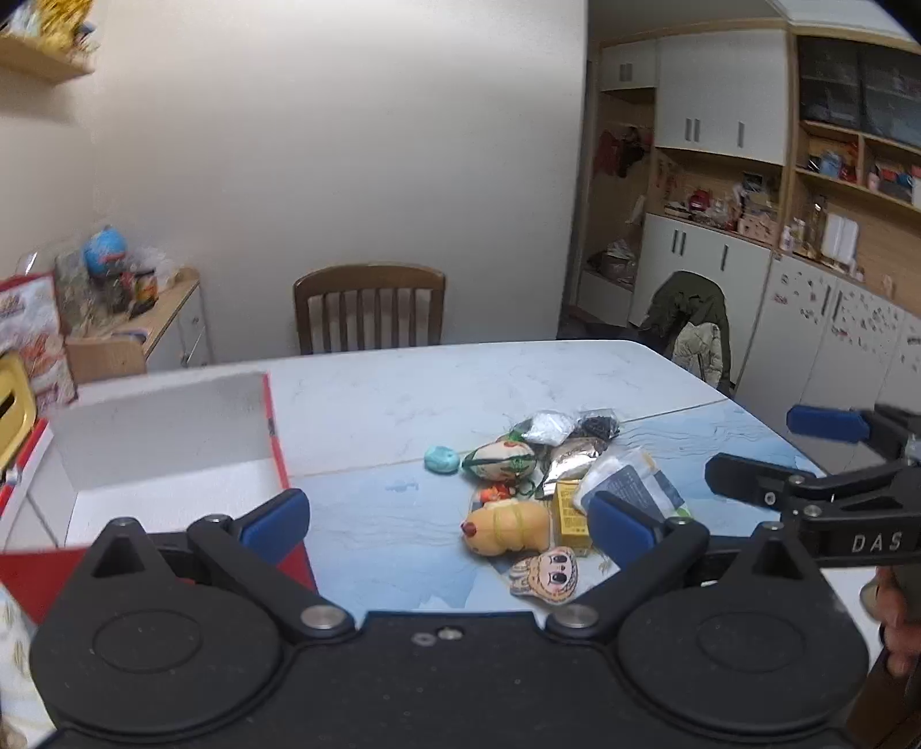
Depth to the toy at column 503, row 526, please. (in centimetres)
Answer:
Approximately 34 cm
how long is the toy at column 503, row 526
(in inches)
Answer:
Approximately 3 in
